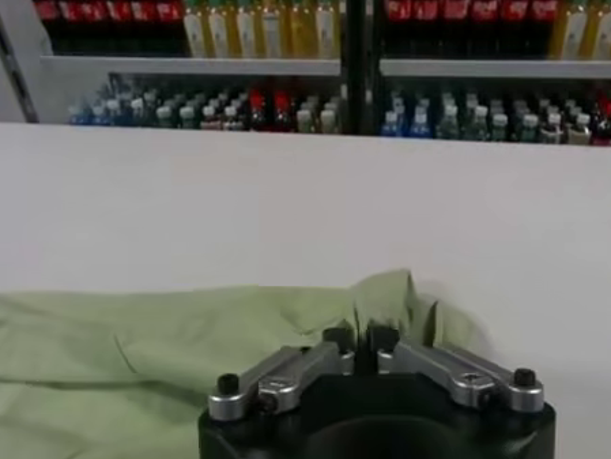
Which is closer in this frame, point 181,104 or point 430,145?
point 430,145

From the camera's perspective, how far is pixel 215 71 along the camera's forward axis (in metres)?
1.282

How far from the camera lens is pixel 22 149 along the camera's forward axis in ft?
1.929

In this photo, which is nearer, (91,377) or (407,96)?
(91,377)

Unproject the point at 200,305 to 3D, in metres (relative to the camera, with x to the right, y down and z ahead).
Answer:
(-0.073, 0.054, 0.327)

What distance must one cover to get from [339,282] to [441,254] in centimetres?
8.9

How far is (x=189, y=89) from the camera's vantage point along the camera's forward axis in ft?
5.145

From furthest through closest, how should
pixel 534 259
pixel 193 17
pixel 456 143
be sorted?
pixel 193 17, pixel 456 143, pixel 534 259

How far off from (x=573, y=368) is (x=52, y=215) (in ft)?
1.486

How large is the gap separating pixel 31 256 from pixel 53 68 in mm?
1219

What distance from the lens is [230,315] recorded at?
1.038 feet

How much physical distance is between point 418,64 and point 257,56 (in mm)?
439

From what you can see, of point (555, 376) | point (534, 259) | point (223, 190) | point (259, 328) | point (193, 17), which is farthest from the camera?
point (193, 17)

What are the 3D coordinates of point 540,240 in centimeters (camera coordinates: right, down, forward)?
(19.8, 0.9, 36.1)

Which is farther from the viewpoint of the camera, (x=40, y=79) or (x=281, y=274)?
(x=40, y=79)

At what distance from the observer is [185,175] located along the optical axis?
503 millimetres

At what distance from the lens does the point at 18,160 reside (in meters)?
0.561

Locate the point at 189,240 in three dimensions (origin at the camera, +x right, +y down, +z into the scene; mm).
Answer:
(-97, 9, 397)

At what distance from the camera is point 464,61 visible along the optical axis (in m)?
1.103

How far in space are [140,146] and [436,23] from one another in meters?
0.871

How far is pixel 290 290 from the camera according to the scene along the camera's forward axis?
0.333 m

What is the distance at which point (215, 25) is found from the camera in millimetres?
1240

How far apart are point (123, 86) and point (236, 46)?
0.523m
